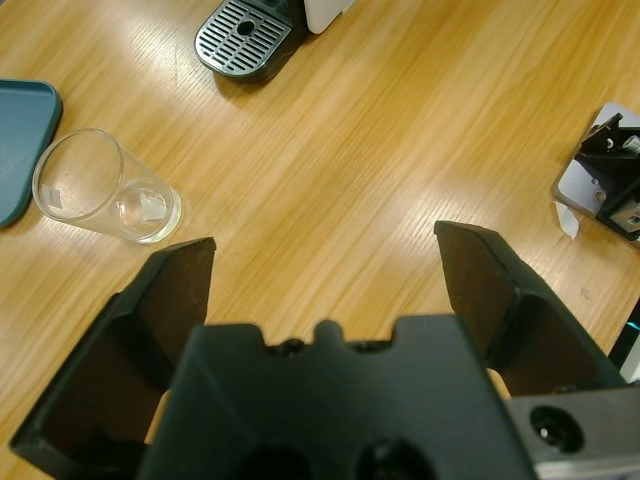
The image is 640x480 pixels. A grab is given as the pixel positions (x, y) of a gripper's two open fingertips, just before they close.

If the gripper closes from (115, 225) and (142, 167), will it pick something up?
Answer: No

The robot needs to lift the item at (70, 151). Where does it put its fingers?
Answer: [[71, 234], [129, 139]]

